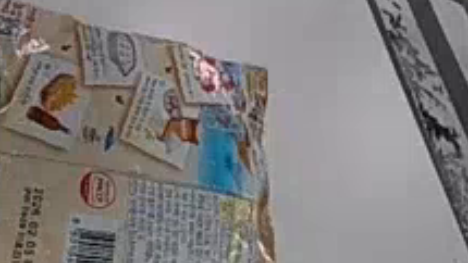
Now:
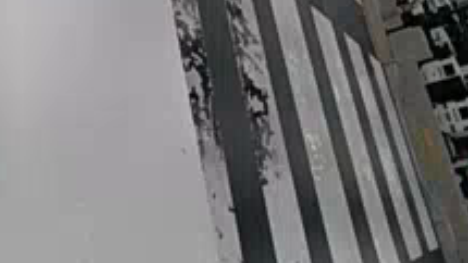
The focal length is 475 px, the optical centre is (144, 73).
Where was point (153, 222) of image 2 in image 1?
out of view
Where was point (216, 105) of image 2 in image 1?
hidden
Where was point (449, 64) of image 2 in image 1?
out of view
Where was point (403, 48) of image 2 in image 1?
out of view
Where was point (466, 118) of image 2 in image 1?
out of view
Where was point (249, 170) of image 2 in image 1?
hidden
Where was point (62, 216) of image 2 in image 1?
out of view
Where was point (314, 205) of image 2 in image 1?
out of view
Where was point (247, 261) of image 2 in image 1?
out of view
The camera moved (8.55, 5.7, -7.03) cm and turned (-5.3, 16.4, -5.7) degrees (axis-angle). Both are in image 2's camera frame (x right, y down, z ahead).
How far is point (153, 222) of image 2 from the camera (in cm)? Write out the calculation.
Match in image 1: out of view, so can't triangulate
Estimated depth ≈ 48.9 cm
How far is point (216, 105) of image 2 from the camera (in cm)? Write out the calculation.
Match in image 1: hidden, so can't triangulate
Estimated depth ≈ 227.8 cm
